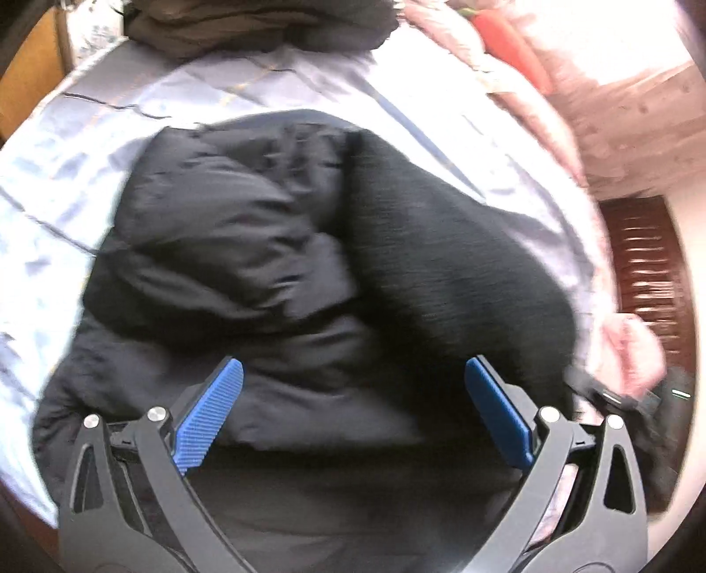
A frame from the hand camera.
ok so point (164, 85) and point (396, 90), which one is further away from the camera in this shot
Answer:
Point (396, 90) is more distant.
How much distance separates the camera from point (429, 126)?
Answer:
Approximately 15.1 inches.
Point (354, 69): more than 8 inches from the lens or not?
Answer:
yes
